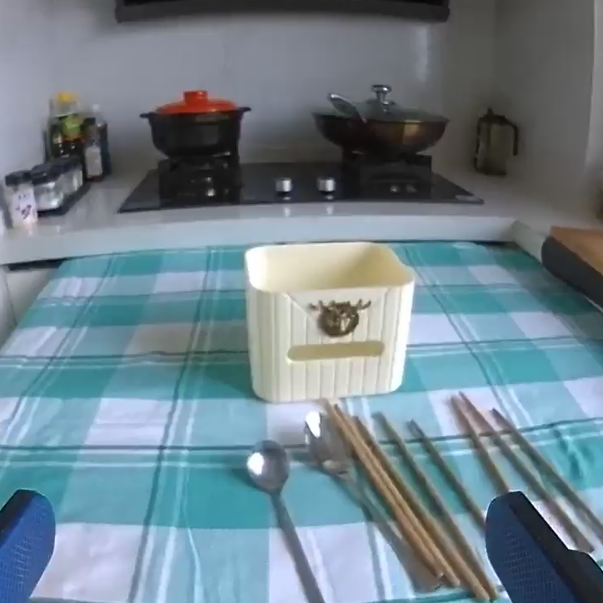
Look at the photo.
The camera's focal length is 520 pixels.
Prompt: Depth of the cream utensil holder near (329, 311) from the viewer, in m? Leave out the unit.
Response: 0.473

Prompt: how wide would u say the cream utensil holder near (329, 311) is
Answer in m. Leave out the unit.
Response: 0.157

Prompt: Depth to the metal spoon near (329, 453), please. Answer in m. Leave out the unit.
Response: 0.439

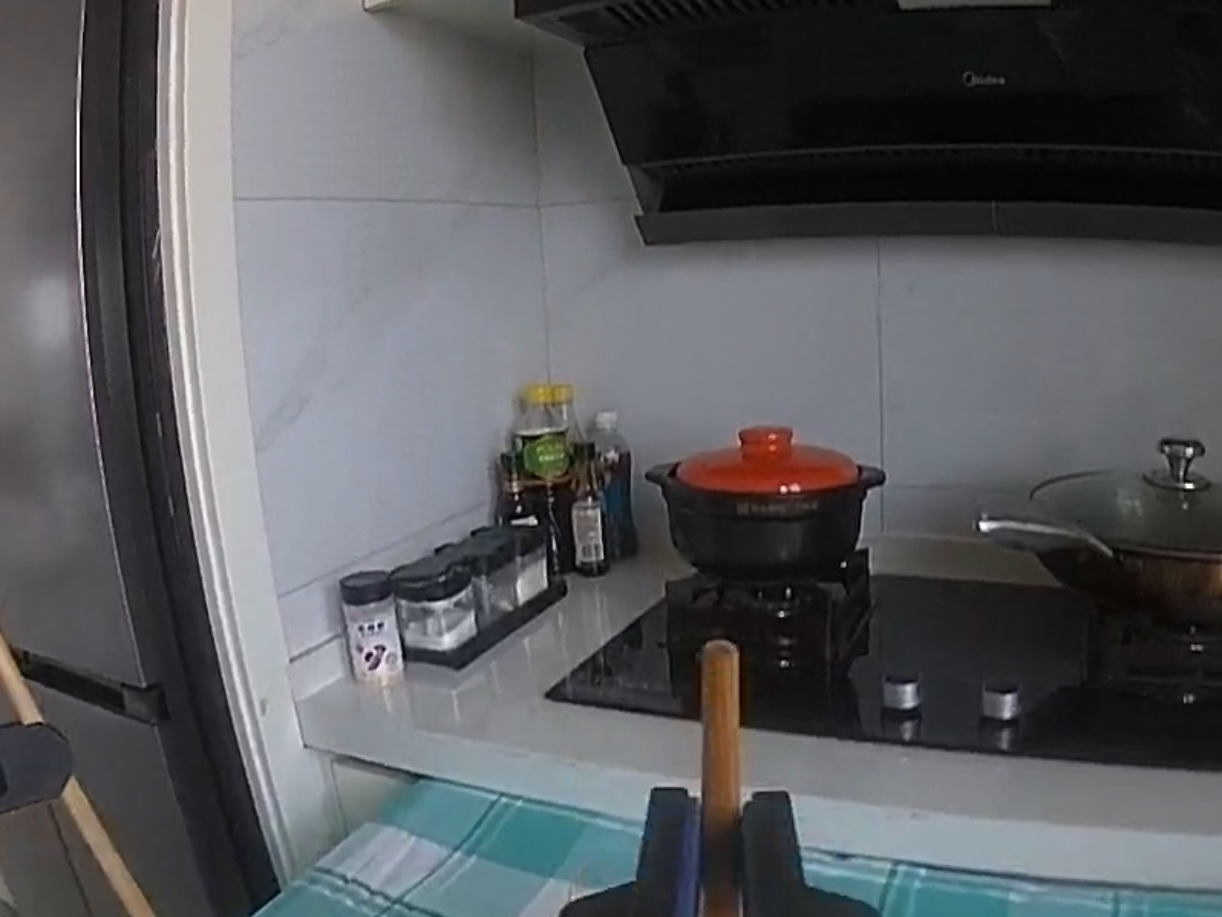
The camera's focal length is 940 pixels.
Prompt: Depth of the gas stove from the viewer, in m? Leave out the unit.
Response: 0.940

Prompt: how wide would u say the red-lidded pot is
Answer in m. Leave out the unit.
Response: 0.200

Prompt: Depth to the steel refrigerator, please. Answer in m. Leave out the unit.
Response: 0.815

